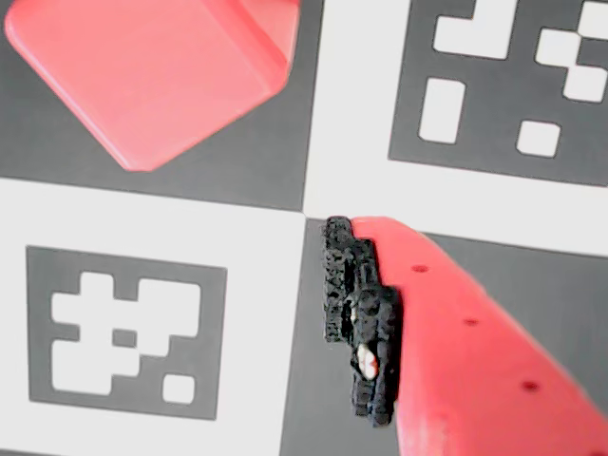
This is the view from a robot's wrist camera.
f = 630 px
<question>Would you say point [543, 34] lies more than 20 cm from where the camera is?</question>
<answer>No</answer>
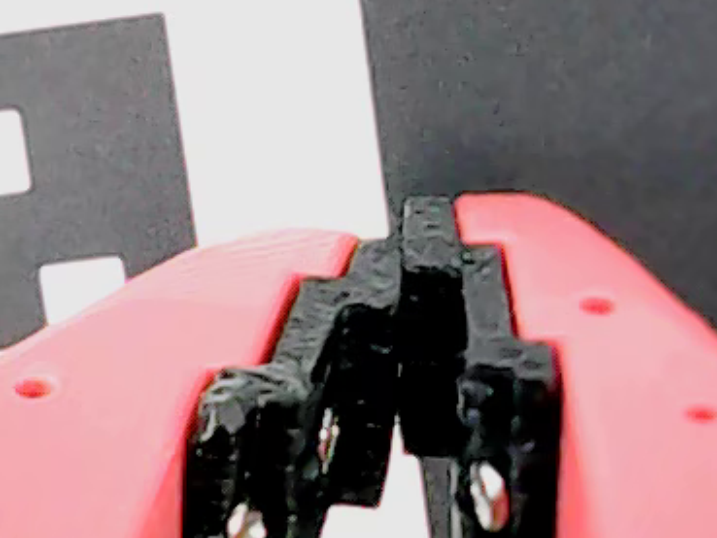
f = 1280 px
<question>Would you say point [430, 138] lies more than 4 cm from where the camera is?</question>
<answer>Yes</answer>
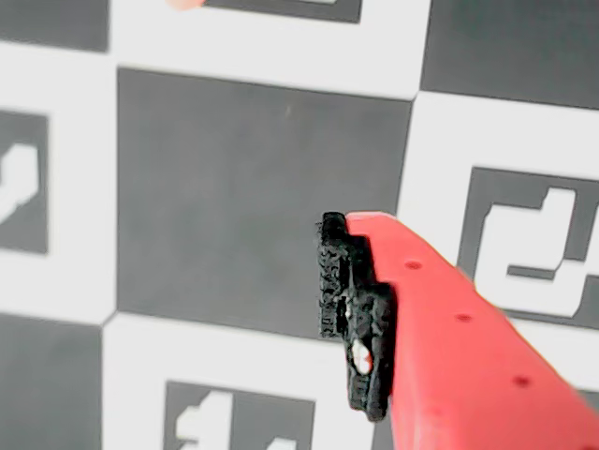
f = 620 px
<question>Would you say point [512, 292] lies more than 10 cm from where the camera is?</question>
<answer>Yes</answer>
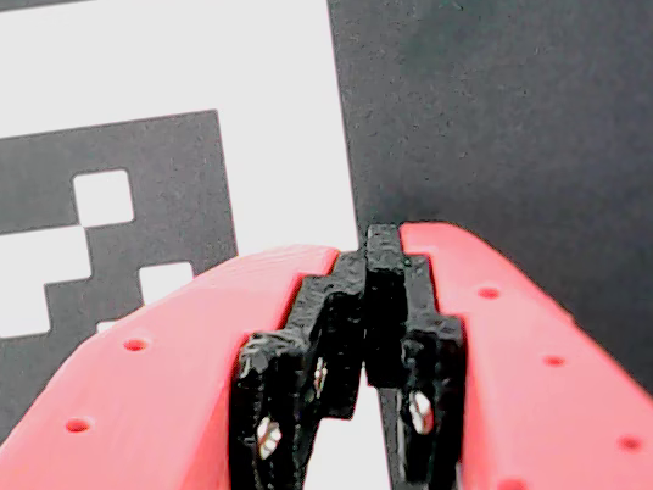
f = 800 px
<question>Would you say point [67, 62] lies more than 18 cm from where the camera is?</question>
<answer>No</answer>
